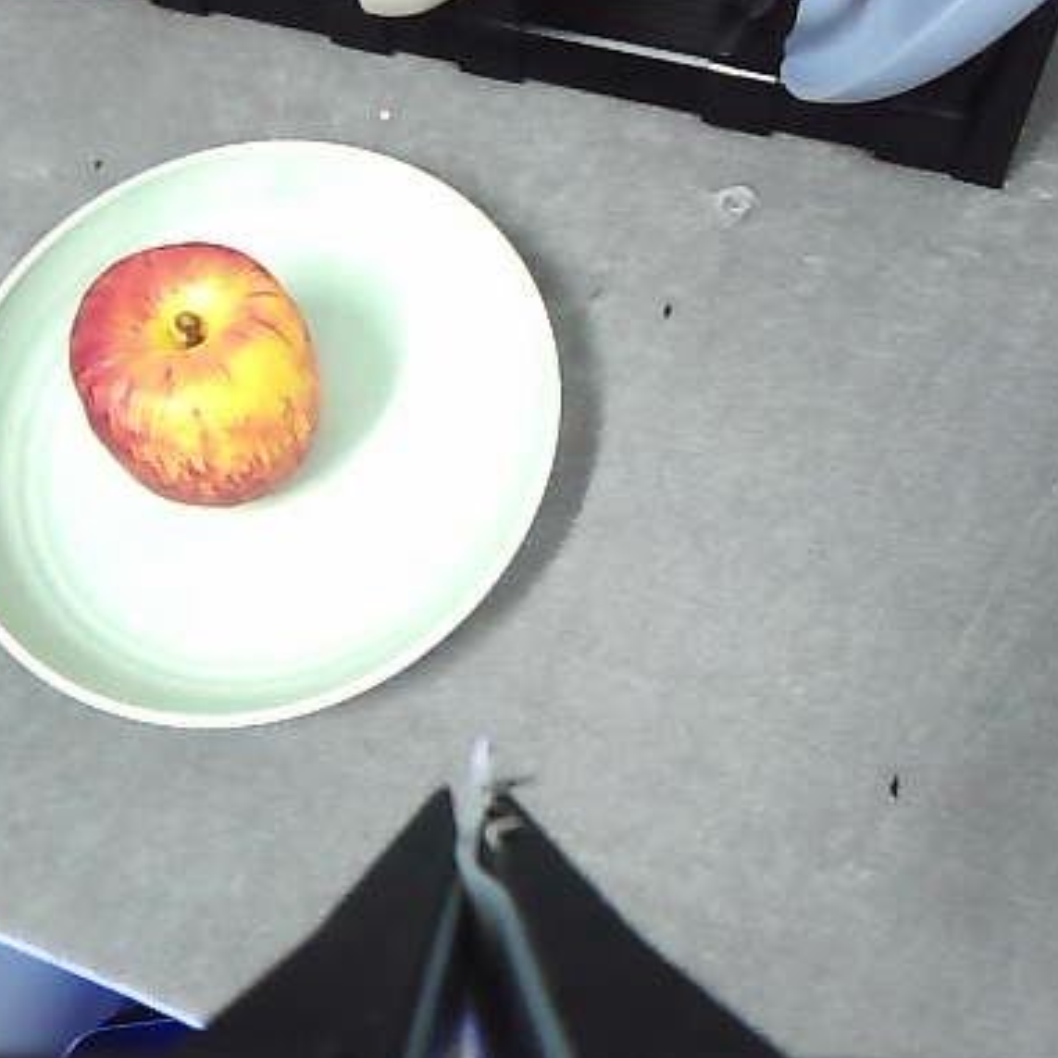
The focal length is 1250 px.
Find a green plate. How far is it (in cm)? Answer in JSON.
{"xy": [165, 612], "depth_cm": 38.9}
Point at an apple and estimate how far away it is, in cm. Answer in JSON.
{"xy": [190, 342], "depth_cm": 35.8}
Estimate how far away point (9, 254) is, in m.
0.450
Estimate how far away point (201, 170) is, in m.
0.421
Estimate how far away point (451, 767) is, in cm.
36.8
